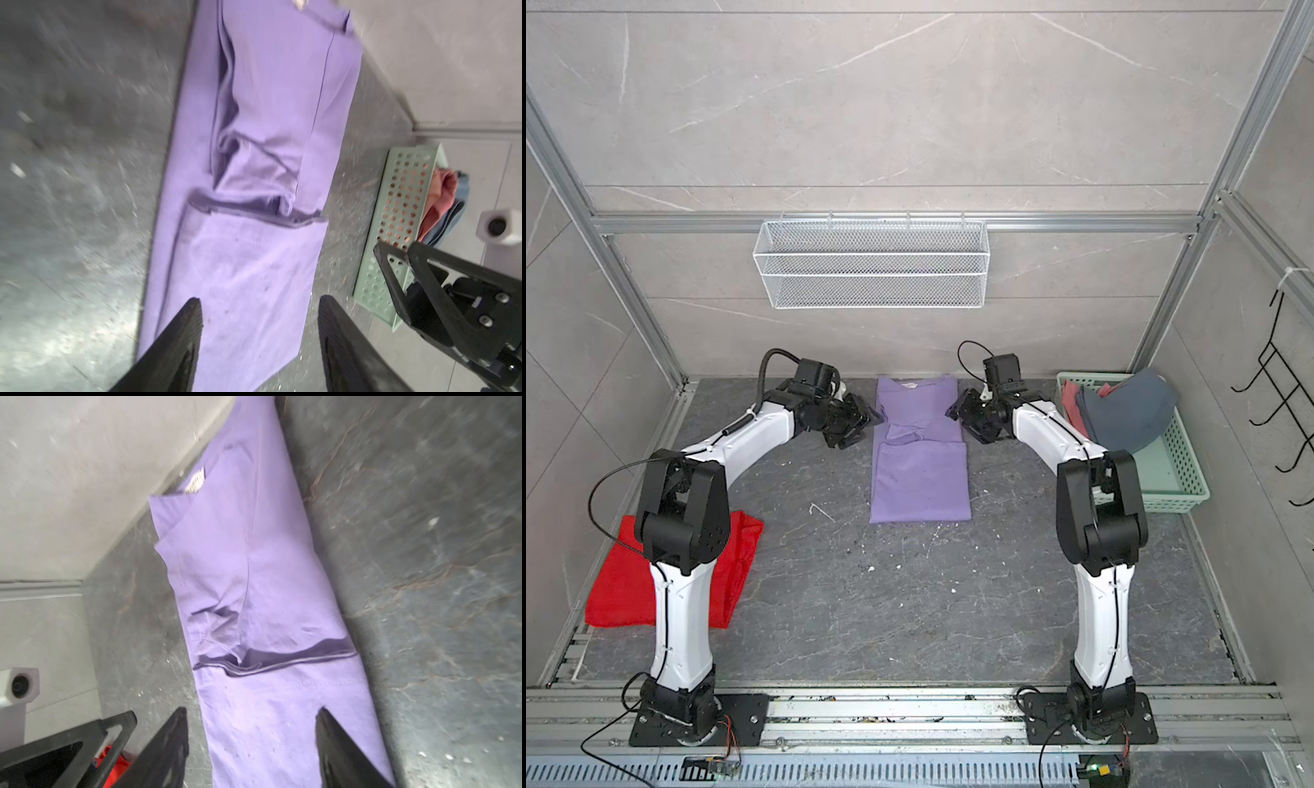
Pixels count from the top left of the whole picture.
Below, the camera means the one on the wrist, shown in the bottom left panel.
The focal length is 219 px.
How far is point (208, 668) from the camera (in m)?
0.254
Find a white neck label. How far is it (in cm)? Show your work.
Location: (195, 482)
Edges: (190, 493), (203, 469)
Size in pixels = sqrt((203 - 190)^2 + (493 - 469)^2) = 27 px
Real size: about 3.1 cm
Distance = focal length * real size / size in pixels = 219 * 3.1 / 27 = 25.1 cm
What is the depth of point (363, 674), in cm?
15.4
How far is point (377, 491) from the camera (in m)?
0.146
